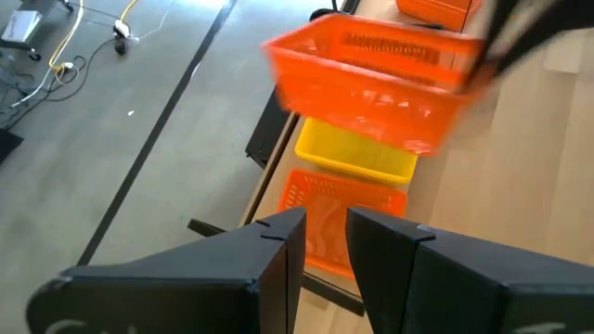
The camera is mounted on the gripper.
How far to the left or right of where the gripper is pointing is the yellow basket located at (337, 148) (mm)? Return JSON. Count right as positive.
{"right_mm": 45}
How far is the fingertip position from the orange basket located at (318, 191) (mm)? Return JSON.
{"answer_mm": 324}
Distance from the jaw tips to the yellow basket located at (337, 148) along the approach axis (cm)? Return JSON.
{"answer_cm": 34.0}
